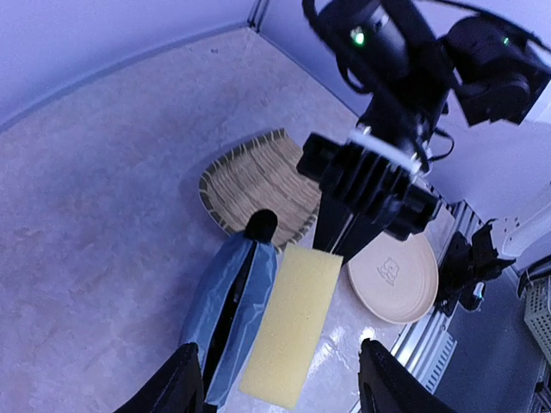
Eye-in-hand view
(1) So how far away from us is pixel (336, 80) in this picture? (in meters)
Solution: ~0.707 meters
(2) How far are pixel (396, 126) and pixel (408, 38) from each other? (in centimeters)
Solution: ~6.5 centimeters
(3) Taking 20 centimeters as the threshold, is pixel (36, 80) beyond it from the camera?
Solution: Yes
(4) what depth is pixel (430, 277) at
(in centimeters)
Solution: ~49.8 centimeters
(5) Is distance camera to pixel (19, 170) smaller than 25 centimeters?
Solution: No
